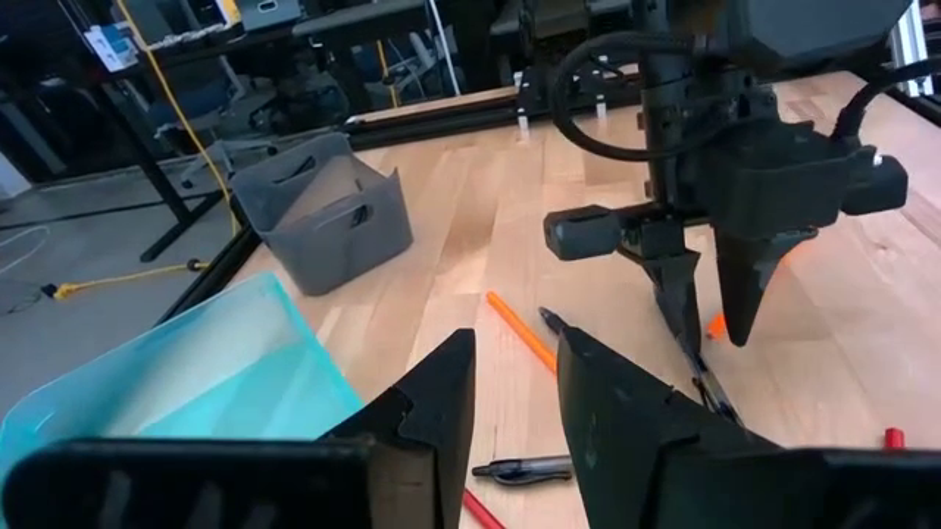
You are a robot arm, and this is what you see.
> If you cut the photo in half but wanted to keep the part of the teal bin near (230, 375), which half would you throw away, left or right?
Right
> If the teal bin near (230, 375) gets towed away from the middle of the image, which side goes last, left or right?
Right
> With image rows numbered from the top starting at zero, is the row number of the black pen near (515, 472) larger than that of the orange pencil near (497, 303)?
Yes
